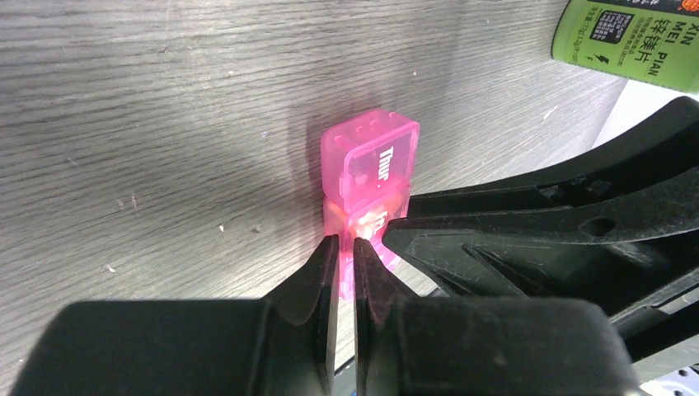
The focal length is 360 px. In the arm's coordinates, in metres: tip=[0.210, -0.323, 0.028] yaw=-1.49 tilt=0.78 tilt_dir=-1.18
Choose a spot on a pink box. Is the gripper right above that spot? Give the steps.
Pink box: pixel (370, 143)
Going straight down, the gripper lands at: (315, 222)
Error right in the picture: about 0.009 m
Error up in the picture: about 0.045 m
Picture right, in the arm's axes = (cos(yaw), sin(yaw)) = (cos(-1.49), sin(-1.49)) = (0.081, -0.997)
Picture up, in the arm's axes = (-sin(yaw), cos(yaw)) = (0.997, 0.081)
Move = error right * picture right + error up * picture up = 0.009 * (0.081, -0.997) + 0.045 * (0.997, 0.081) = (0.046, -0.005) m
Goal = tip + move = (0.210, -0.323) + (0.046, -0.005) = (0.256, -0.328) m
Length of the move = sqrt(0.046^2 + (-0.005)^2) = 0.046 m
Lined up (within 0.02 m)? 0.046 >= 0.02, so no
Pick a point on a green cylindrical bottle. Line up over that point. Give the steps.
Green cylindrical bottle: pixel (630, 39)
Going straight down, the gripper lands at: (315, 222)
Error right in the picture: about 0.201 m
Error up in the picture: about 0.055 m
Picture right, in the arm's axes = (cos(yaw), sin(yaw)) = (cos(-1.49), sin(-1.49)) = (0.081, -0.997)
Picture up, in the arm's axes = (-sin(yaw), cos(yaw)) = (0.997, 0.081)
Move = error right * picture right + error up * picture up = 0.201 * (0.081, -0.997) + 0.055 * (0.997, 0.081) = (0.071, -0.196) m
Goal = tip + move = (0.210, -0.323) + (0.071, -0.196) = (0.281, -0.519) m
Length of the move = sqrt(0.071^2 + (-0.196)^2) = 0.208 m
Lined up already (within 0.02 m)? 0.208 >= 0.02, so no
